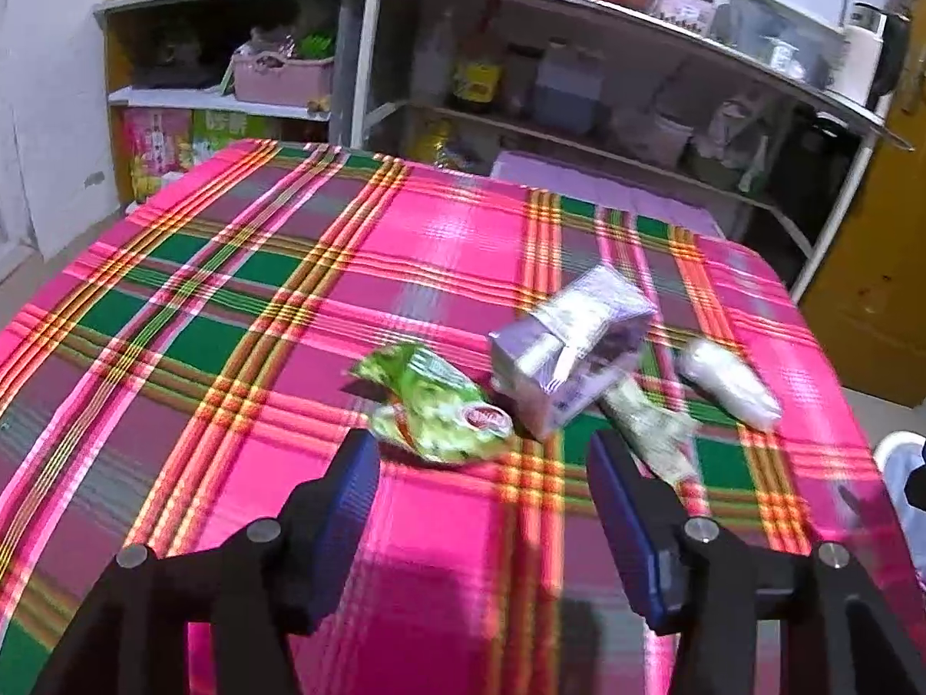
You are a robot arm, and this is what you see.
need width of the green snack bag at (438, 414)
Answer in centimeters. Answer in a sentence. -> In reality, the green snack bag at (438, 414) is 4 cm wide.
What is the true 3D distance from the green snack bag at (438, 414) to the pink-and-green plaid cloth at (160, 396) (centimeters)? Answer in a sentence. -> The real-world distance between the green snack bag at (438, 414) and the pink-and-green plaid cloth at (160, 396) is approximately 14 cm.
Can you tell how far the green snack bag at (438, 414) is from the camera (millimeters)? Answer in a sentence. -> Seen from the camera, the green snack bag at (438, 414) lies at a depth of 190 mm.
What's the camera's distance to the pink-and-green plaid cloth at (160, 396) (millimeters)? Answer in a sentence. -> The pink-and-green plaid cloth at (160, 396) appears at a camera distance of 188 mm.
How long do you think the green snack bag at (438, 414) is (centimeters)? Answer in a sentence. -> The estimated length of the green snack bag at (438, 414) is 7 cm.
